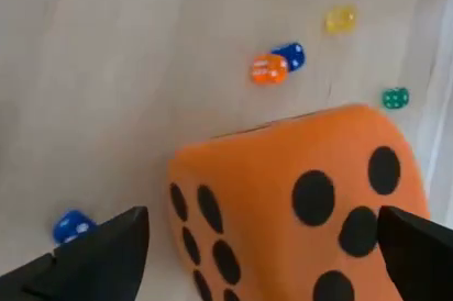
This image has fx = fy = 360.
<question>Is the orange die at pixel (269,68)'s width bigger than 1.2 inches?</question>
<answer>No.</answer>
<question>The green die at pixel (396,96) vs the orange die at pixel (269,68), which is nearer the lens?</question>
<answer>orange die</answer>
